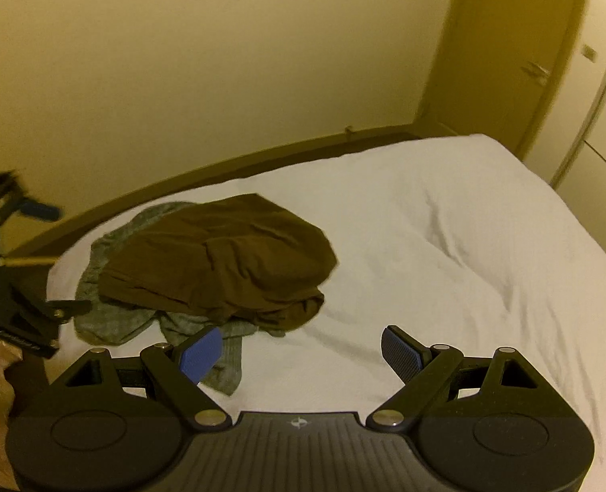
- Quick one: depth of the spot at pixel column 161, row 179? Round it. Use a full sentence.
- The scene depth at the spot at pixel column 161, row 179 is 133 centimeters.
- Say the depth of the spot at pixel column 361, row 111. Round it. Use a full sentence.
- The range from the camera to the spot at pixel column 361, row 111 is 178 centimeters.
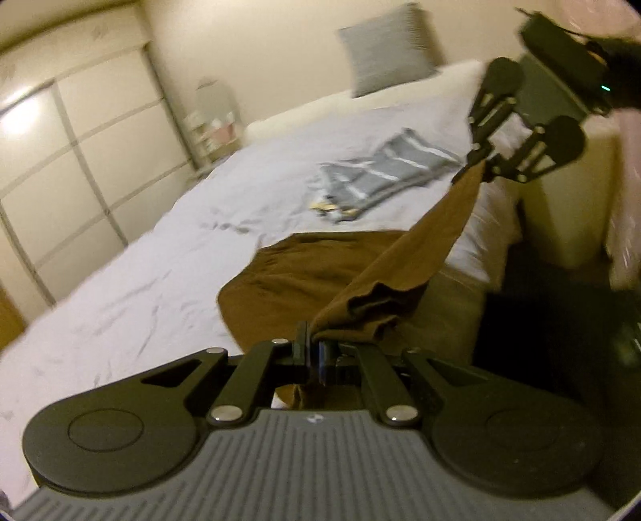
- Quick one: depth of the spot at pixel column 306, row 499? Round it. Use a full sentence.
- The scene depth at the spot at pixel column 306, row 499 is 4 centimeters.
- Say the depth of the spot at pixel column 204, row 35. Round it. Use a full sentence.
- The range from the camera to the spot at pixel column 204, row 35 is 181 centimeters.
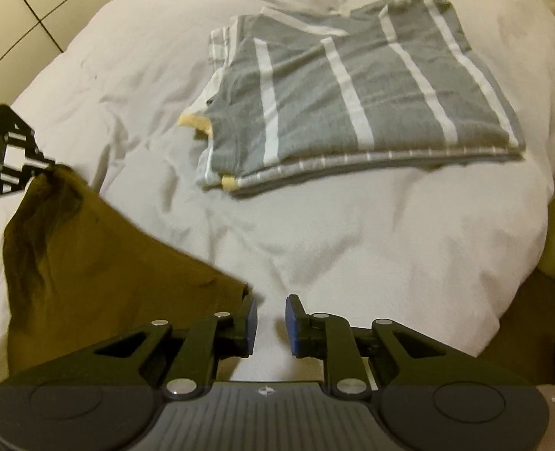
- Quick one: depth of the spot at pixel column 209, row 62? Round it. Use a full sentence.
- The scene depth at the spot at pixel column 209, row 62 is 32 centimeters.
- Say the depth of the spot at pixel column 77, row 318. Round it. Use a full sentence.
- The range from the camera to the spot at pixel column 77, row 318 is 20 centimeters.
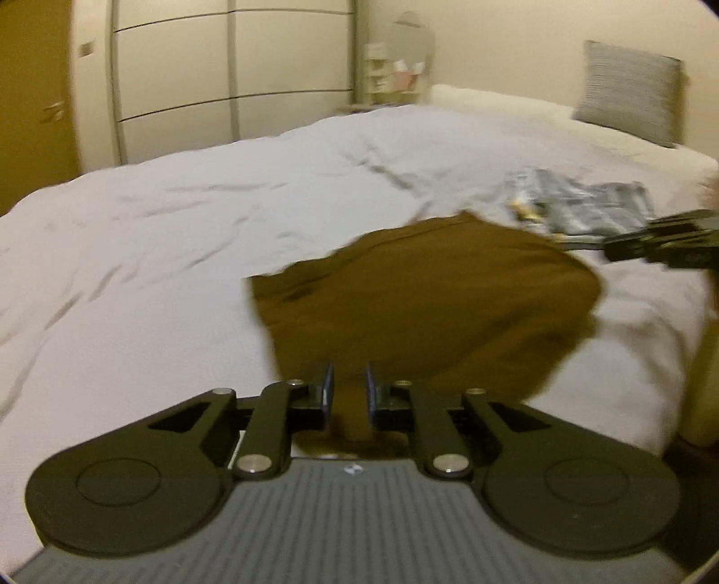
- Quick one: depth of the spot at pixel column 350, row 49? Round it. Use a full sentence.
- The scene depth at the spot at pixel column 350, row 49 is 210 centimeters.
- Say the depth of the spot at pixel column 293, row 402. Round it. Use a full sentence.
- The range from the camera to the spot at pixel column 293, row 402 is 10 centimeters.
